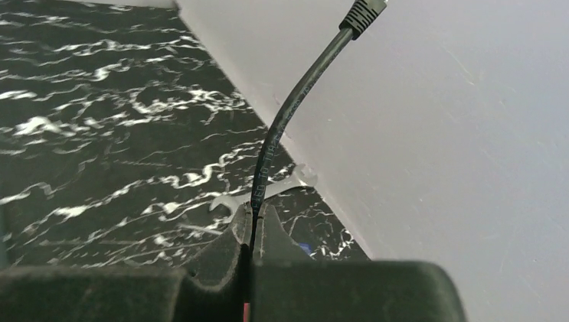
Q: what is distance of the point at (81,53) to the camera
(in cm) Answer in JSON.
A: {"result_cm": 50.0}
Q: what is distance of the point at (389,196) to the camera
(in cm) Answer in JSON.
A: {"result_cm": 52.8}
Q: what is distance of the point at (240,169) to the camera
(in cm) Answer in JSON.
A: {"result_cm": 52.5}
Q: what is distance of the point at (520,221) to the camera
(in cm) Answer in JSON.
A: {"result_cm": 42.2}
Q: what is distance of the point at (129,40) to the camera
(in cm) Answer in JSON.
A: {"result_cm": 57.6}
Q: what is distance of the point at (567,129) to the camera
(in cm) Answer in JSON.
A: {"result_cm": 37.6}
